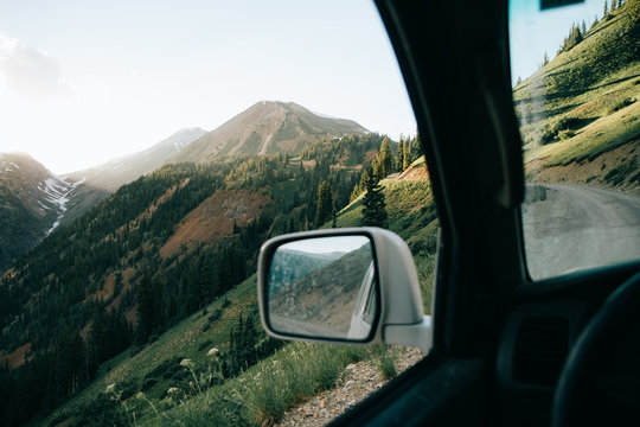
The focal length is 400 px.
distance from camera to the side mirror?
Approximately 0.635 m

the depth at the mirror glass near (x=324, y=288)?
Approximately 0.662 m

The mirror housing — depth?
Approximately 0.513 m

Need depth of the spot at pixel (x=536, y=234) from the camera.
Approximately 0.511 m

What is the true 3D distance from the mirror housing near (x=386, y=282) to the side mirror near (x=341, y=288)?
Approximately 0.135 m

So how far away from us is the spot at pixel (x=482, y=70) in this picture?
Approximately 0.426 m

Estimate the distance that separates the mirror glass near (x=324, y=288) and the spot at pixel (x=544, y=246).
Approximately 0.326 m

